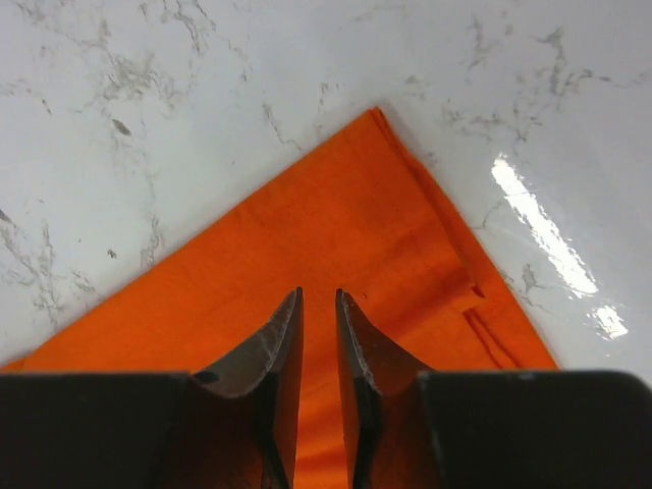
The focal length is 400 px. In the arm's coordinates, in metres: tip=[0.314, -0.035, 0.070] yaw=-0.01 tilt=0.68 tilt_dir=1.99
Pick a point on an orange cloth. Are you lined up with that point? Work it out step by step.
Orange cloth: pixel (357, 219)
Where the gripper would land if it went straight down: (353, 262)
Gap right in the image ≈ 0.002 m
Gap up in the image ≈ 0.022 m
Image right, in the arm's axes = (cos(yaw), sin(yaw)) = (cos(-0.01), sin(-0.01)) = (1.000, -0.010)
Image up, in the arm's axes = (-sin(yaw), cos(yaw)) = (0.010, 1.000)
Move = gap right · image right + gap up · image up = 0.002 · (1.000, -0.010) + 0.022 · (0.010, 1.000) = (0.002, 0.022) m
Goal = tip + move = (0.314, -0.035) + (0.002, 0.022) = (0.316, -0.013) m
Distance to move = √(0.002² + 0.022²) = 0.022 m
Lined up (within 0.02 m)? 0.022 ≥ 0.02, so no
